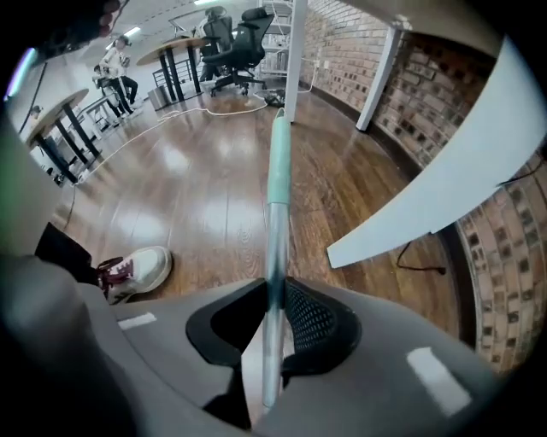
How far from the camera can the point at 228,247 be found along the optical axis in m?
0.295

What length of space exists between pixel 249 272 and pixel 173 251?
8.14 inches

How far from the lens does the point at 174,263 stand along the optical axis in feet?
0.865

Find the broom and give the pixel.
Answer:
[275,197]

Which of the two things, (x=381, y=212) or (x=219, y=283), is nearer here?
(x=381, y=212)

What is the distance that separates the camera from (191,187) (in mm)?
379

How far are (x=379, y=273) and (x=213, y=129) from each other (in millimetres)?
924

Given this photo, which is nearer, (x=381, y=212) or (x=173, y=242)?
(x=381, y=212)

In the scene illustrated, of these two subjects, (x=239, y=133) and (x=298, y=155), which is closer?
(x=298, y=155)

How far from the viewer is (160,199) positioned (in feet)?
1.154

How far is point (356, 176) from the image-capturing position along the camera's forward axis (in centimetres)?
43.8

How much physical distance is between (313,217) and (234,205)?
22.0 centimetres

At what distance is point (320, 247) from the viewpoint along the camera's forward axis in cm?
30.3

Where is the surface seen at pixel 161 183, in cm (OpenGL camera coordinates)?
(-42.5, 11.7, -38.5)

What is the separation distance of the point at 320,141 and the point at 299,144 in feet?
0.404

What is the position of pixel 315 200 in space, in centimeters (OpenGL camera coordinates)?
(12.2, 4.5, -37.1)

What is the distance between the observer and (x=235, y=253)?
28.8 centimetres

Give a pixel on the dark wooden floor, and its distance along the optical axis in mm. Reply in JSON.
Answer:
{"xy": [197, 188], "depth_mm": 378}

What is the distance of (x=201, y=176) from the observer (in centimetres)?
40.4
